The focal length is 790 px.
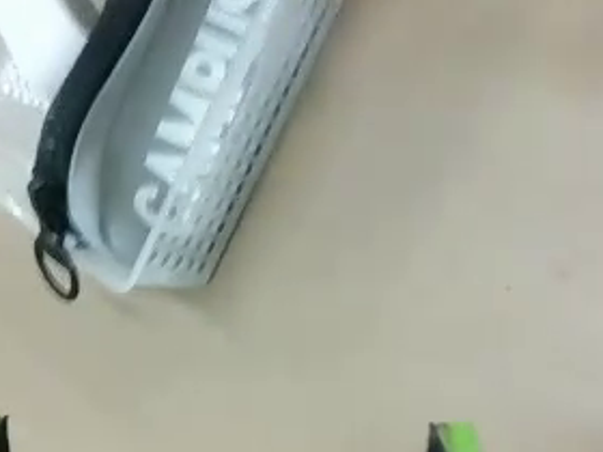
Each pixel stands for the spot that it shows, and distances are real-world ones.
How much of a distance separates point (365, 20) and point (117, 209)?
0.576 feet

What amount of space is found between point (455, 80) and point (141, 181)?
166 mm

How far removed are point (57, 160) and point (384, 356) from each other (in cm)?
18.8

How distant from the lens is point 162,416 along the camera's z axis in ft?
1.513

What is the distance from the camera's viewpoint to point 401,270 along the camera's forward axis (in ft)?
1.296

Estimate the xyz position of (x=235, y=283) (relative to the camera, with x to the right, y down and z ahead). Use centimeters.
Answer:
(-3.7, 3.3, 45.1)

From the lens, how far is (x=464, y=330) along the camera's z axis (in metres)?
0.372

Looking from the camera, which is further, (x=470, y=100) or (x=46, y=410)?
(x=46, y=410)

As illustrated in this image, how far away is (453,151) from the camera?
388 mm

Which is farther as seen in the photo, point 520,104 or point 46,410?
point 46,410

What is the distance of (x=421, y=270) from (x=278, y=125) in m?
0.110

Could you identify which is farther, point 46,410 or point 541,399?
point 46,410

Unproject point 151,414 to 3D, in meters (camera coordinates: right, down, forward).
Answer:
(-0.089, 0.116, 0.464)

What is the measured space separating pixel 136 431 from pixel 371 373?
0.158 m

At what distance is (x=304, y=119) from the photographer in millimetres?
441

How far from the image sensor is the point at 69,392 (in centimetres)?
48.4

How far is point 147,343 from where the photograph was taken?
48.2cm

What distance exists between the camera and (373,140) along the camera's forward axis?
0.415 meters

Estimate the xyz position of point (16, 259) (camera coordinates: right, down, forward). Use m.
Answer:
(-0.203, 0.025, 0.537)

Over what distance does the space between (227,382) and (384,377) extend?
0.341 feet

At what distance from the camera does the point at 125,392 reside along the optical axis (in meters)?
0.474
